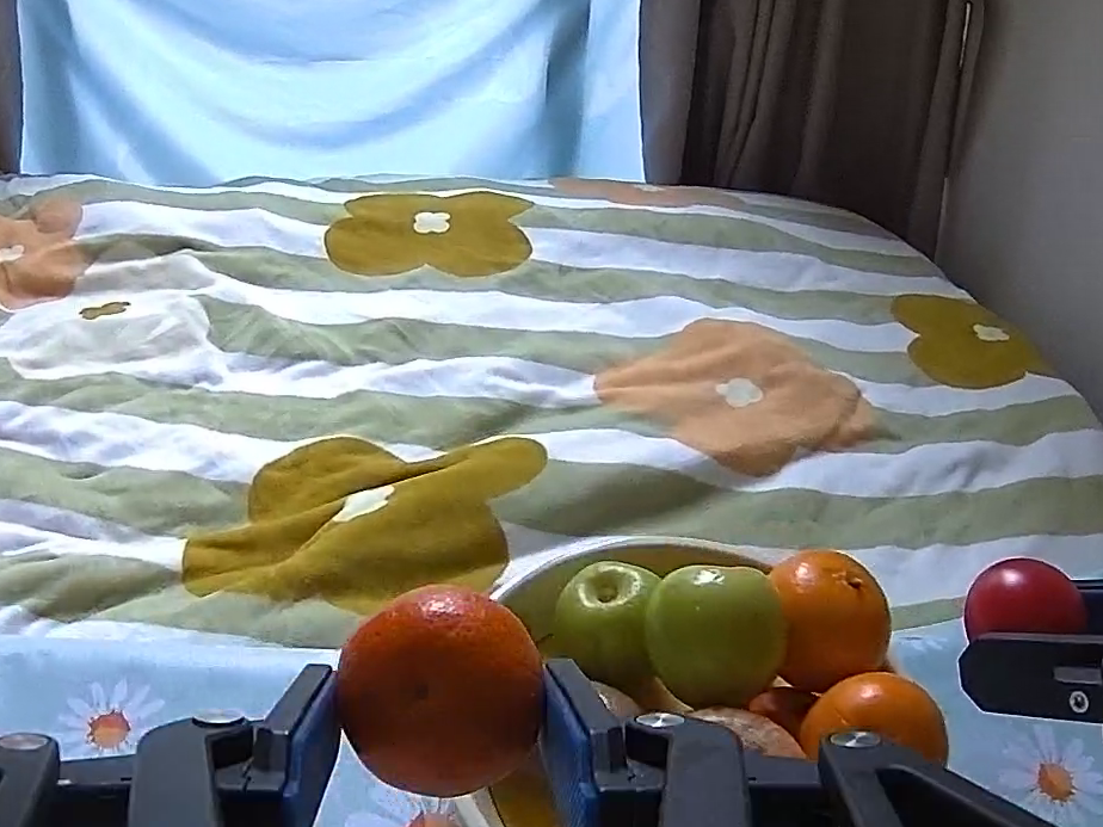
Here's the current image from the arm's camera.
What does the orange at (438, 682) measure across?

It's about 3.3 cm across.

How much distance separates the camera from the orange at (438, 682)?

Depth: 13.4 cm.

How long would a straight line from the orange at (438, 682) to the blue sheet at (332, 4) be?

My estimate is 150.3 cm.

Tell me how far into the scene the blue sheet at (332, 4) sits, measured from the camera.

I'd estimate 135.8 cm.

